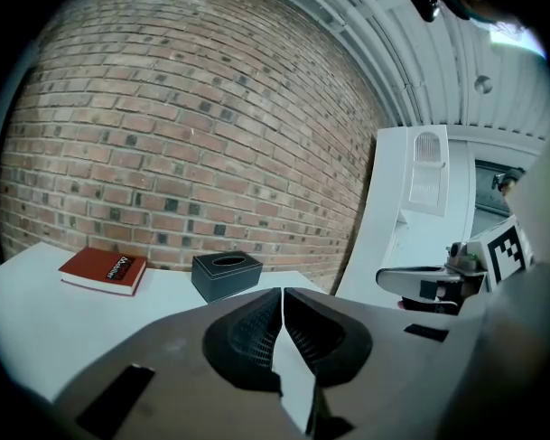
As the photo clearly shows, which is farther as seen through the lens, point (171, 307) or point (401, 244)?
point (401, 244)

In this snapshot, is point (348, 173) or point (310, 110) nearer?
point (310, 110)

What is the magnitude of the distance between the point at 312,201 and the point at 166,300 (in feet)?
2.304

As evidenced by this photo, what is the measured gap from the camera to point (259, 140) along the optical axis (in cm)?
48.0

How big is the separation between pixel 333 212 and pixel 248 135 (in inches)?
25.17

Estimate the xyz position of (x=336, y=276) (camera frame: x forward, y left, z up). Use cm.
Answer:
(101.2, -50.2, -46.0)

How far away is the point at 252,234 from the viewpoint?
55.3 cm

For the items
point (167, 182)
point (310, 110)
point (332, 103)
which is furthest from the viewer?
point (332, 103)

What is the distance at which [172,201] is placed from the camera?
37.7 cm

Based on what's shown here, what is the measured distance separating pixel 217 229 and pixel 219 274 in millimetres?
191

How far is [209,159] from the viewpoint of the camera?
40.9cm

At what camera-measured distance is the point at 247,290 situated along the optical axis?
0.431 metres

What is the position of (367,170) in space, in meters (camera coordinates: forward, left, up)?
(0.944, -0.744, 0.407)

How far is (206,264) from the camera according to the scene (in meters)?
0.354

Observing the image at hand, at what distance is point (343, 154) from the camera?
2.469ft

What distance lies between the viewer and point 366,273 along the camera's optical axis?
797 mm

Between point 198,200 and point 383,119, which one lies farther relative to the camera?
point 383,119

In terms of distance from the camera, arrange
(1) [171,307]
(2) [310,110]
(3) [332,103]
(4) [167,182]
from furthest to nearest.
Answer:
(3) [332,103] → (2) [310,110] → (4) [167,182] → (1) [171,307]

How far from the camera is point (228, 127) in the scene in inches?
16.23

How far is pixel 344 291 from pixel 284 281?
0.655 meters

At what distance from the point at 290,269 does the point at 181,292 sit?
53.3 cm

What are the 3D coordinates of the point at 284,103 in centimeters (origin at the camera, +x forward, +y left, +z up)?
(48.7, -3.6, 50.6)

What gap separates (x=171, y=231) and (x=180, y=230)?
31 mm
